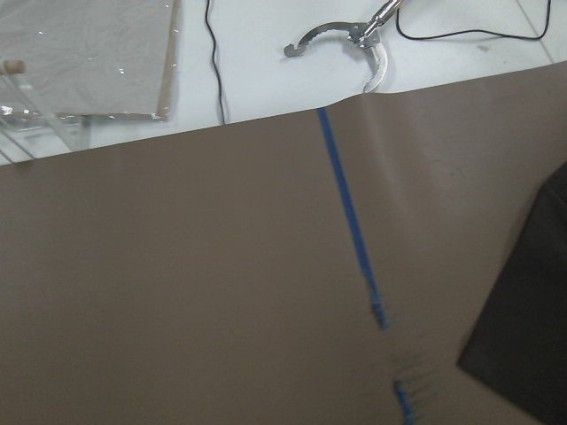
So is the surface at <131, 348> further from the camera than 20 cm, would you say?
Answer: Yes
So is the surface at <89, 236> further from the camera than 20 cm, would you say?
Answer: Yes
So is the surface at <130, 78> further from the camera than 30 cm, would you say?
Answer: Yes
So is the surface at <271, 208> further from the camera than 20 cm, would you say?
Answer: Yes
